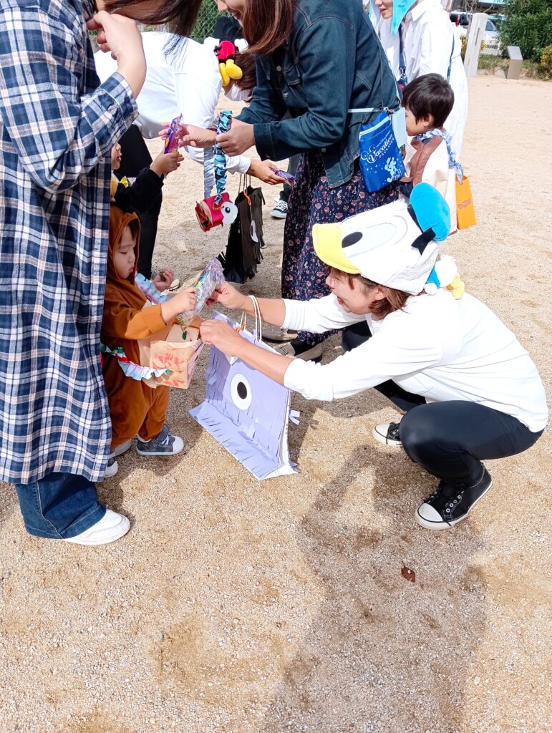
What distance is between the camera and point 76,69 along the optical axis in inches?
51.2

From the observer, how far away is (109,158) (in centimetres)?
146

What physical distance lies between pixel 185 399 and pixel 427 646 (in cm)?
159

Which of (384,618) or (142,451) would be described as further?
(142,451)

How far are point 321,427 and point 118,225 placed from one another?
4.47 ft

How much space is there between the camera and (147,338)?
186 centimetres

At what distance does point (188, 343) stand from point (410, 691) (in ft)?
4.14

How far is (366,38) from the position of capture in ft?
6.84

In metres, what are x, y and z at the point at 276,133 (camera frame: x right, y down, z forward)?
(0.00, -0.91, 2.20)

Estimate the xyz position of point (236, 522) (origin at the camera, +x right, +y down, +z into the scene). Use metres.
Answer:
(-0.15, 0.60, 2.17)

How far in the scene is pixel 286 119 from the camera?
92.4 inches

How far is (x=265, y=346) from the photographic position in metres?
1.89

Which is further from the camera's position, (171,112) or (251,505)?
(171,112)

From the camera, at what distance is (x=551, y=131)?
9078mm

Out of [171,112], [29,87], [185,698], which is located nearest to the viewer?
[29,87]

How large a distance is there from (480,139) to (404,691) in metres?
8.45

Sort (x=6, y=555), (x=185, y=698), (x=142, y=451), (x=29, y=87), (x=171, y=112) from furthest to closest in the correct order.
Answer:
(x=171, y=112) → (x=142, y=451) → (x=6, y=555) → (x=185, y=698) → (x=29, y=87)

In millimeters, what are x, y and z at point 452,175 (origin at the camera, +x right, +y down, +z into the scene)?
(1030, -1115, 3285)

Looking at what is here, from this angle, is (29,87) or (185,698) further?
(185,698)

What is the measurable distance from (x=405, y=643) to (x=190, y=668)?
677 mm

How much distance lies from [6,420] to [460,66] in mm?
3394

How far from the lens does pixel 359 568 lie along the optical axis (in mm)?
2010

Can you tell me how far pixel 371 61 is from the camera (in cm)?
217
